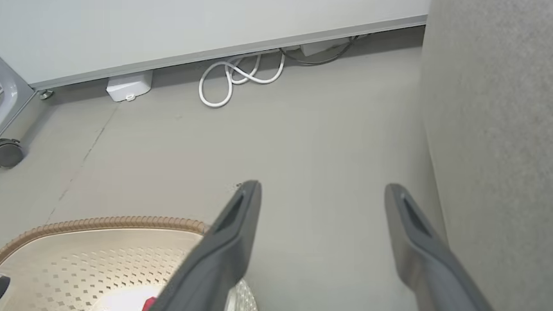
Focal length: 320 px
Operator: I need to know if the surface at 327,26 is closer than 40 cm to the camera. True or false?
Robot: False
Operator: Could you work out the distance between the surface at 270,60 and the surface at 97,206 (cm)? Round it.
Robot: 46 cm
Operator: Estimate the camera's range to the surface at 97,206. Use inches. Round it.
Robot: 24 in
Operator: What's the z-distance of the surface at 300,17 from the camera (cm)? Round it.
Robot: 62 cm
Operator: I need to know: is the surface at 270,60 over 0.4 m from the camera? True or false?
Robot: True
